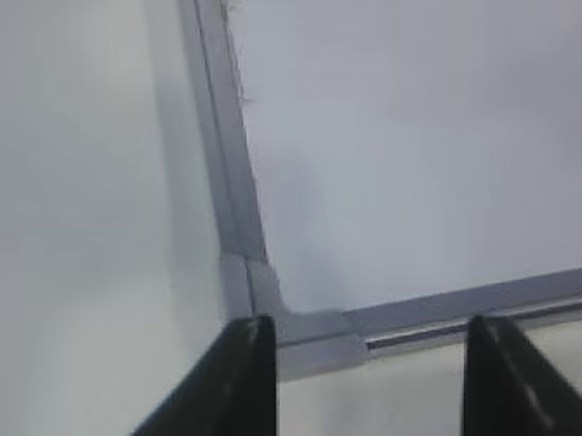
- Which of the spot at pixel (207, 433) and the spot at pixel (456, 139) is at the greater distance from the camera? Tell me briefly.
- I'd go with the spot at pixel (456, 139).
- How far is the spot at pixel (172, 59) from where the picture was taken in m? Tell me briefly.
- The depth is 0.366 m.
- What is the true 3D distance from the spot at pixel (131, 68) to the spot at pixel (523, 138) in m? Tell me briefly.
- Estimated: 0.169 m.
